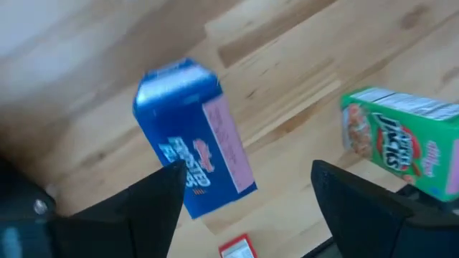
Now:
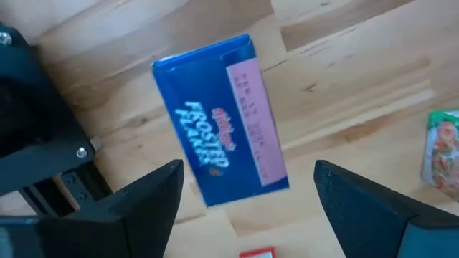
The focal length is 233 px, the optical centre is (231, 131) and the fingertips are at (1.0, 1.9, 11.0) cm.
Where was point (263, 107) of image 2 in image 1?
[232, 132]
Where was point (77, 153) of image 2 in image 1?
[35, 207]
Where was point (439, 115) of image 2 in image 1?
[347, 98]
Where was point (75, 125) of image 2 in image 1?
[23, 179]
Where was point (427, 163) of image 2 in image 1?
[345, 135]
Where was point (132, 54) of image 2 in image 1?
[74, 95]
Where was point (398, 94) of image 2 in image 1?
[317, 87]
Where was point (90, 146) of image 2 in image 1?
[47, 196]
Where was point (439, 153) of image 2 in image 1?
[352, 127]
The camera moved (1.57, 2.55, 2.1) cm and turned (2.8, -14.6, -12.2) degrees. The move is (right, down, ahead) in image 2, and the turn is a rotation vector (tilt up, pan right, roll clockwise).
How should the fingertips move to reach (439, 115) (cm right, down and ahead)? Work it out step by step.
Match in image 1: (347, 98)
Lens distortion: small
With the camera's turn undone = (347, 98) rotated by (-2.8, 14.6, 12.2) degrees = (437, 141)
Parallax in y = 141 − 115 = 26 px
Pixels from centre = 141 − 131 = 10 px
Depth = (focal length × move down − pixels from centre × move ahead) / parallax = (233 × 2.55 − 10 × 2.1) / 26 = (594.15 − 21) / 26 = 573.15 / 26 = 22.0 cm
Right of the camera ≈ 20.0 cm
Down from the camera ≈ -1.5 cm
From the fingertips = (right, down, depth) − fingertips = (20.0, -1.5, 22.0) − (1.0, 1.9, 11.0) = (19.0, -3.4, 11.0) cm
Is that point where the fingertips would close? no
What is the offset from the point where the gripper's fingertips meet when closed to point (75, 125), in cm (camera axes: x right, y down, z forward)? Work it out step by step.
Match in image 1: (23, 179)
Lens distortion: small
With the camera's turn undone = (23, 179) rotated by (-2.8, 14.6, 12.2) degrees = (105, 150)
Parallax in x = 105 − 75 = 30 px
Pixels from centre = 105 − 231 = -126 px
Depth = (focal length × move right − pixels from centre × move ahead) / parallax = (233 × 1.57 − (-126) × 2.1) / 30 = (365.81 − (-264.6)) / 30 = 630.41 / 30 = 21.0 cm
Right of the camera = (x − centre x) × depth / focal length = (75 − 231) × 21.0 / 233 = -14.1 cm
Down from the camera = (y − centre y) × depth / focal length = (125 − 131) × 21.0 / 233 = -0.5 cm
From the fingertips = (right, down, depth) − fingertips = (-14.1, -0.5, 21.0) − (1.0, 1.9, 11.0) = (-15.1, -2.4, 10.0) cm
Is that point where the fingertips would close? no
